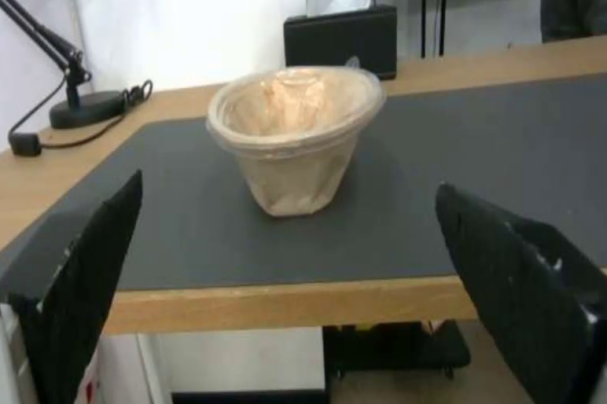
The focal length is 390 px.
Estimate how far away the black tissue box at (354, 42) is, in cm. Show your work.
Physical size ≈ 19.2 cm
Edges: (285, 42), (396, 42)
Size in pixels = 396 − 285 = 111 px
Depth = focal length × physical size / size in pixels = 390 × 19.2 / 111 = 67.5 cm
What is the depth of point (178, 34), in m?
0.849
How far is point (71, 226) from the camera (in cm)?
9.5
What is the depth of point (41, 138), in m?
0.661
